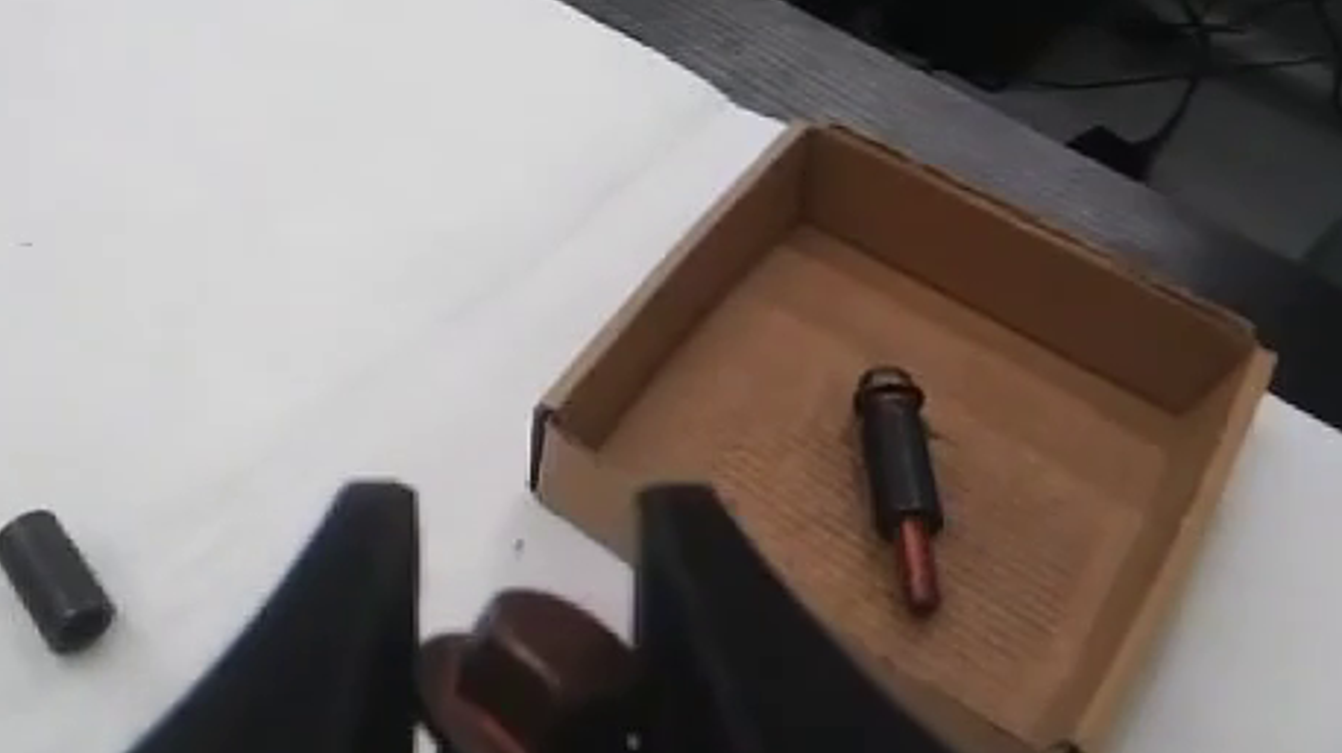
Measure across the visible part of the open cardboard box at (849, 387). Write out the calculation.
Real span ≈ 15.7 cm
Edge pixels: (656, 270), (1181, 590)
Span in the image = √((1181 − 656)² + (590 − 270)²) = 615 px
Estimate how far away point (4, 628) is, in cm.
37.0
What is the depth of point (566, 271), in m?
0.472
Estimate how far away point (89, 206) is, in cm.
47.6
